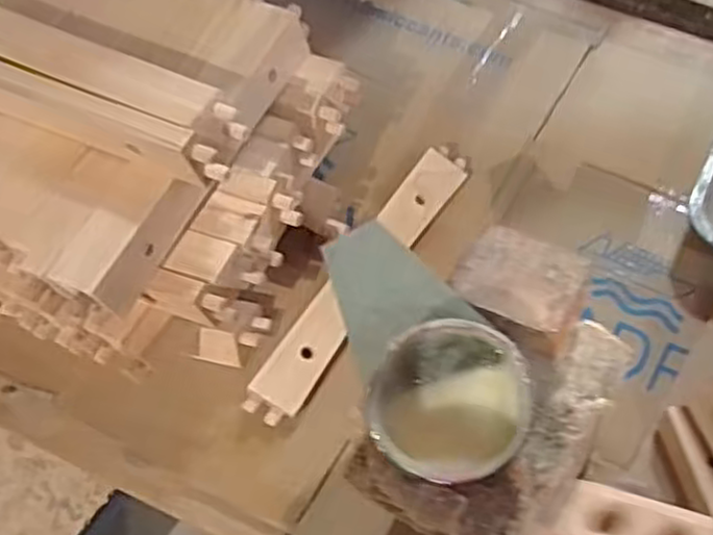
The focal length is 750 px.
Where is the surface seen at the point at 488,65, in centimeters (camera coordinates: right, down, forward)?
(13.0, -19.4, 73.4)

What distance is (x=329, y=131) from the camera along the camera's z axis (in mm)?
625

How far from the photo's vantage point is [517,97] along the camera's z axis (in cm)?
70.5

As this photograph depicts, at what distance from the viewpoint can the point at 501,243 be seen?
43.1cm

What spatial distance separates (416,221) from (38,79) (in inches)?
10.82

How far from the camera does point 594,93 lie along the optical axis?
69.3 centimetres

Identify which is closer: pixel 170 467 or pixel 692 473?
pixel 692 473

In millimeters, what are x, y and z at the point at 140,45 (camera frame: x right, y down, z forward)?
(-144, -156, 611)

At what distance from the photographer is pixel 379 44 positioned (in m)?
0.769

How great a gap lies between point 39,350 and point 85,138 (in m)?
0.224

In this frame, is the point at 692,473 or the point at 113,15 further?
the point at 113,15

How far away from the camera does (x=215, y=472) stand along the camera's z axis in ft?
1.944

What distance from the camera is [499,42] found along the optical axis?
0.743 m

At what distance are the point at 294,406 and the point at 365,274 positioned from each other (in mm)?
205

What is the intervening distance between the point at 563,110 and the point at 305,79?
235mm

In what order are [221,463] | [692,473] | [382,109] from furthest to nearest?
[382,109], [221,463], [692,473]

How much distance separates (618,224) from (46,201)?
420 mm

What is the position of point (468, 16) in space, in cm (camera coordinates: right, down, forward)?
(11.6, -25.0, 77.0)

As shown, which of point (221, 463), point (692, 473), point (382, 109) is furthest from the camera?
point (382, 109)

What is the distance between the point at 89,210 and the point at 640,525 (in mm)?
449

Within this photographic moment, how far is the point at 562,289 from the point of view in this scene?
1.337 feet

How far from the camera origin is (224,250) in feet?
1.839
